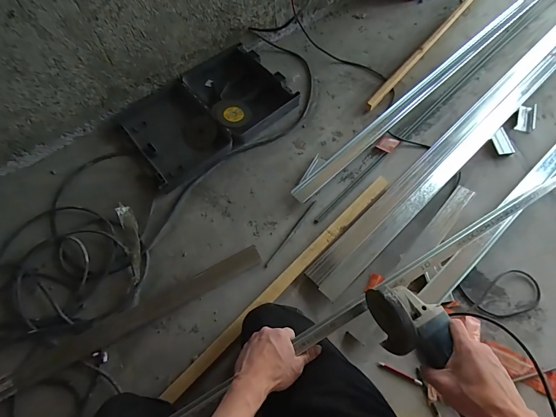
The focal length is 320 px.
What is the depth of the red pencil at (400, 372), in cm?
69.8
